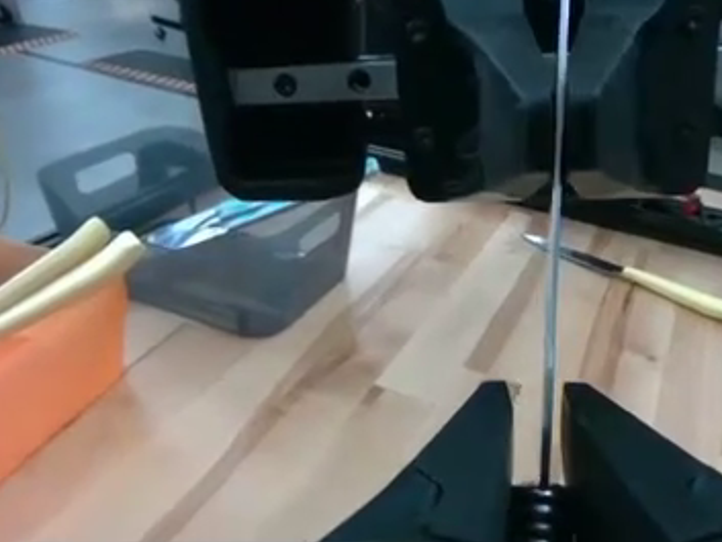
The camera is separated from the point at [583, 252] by 0.593 meters.
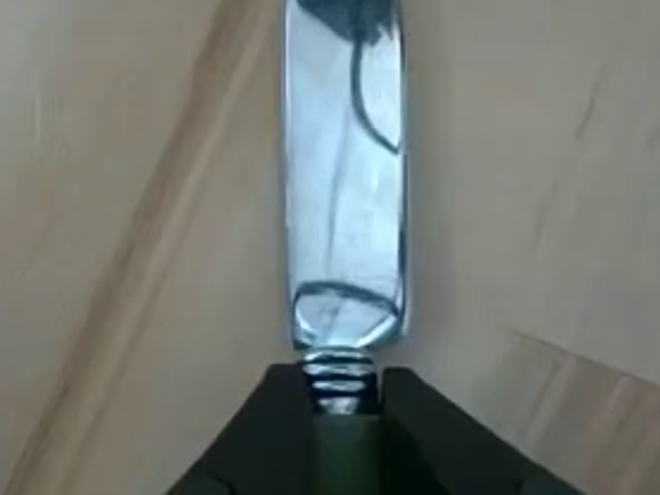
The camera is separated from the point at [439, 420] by 0.088 meters.
